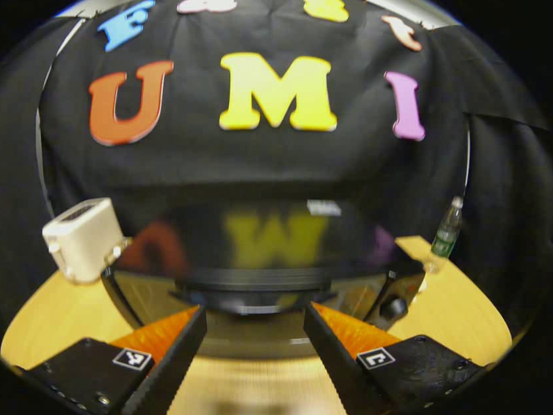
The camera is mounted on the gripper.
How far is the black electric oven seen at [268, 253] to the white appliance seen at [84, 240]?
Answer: 389 millimetres
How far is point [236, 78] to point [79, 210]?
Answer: 548 millimetres
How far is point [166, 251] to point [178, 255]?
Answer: 17 millimetres
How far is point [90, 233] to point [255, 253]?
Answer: 391 millimetres
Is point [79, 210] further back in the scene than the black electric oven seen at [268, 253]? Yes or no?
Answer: yes
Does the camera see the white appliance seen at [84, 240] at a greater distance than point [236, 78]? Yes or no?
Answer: no
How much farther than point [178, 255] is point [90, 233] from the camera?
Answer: 138 millimetres
